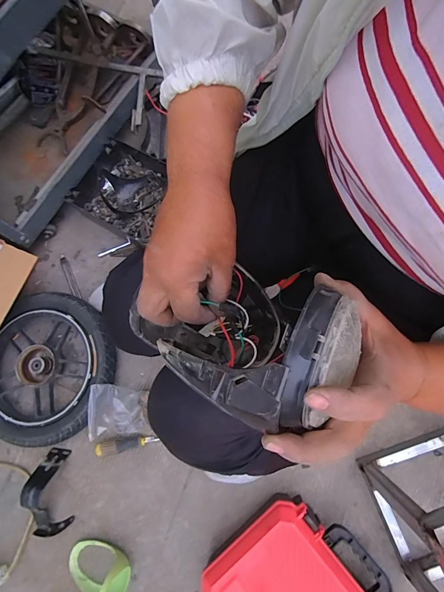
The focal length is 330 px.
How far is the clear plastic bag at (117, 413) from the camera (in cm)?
76.2
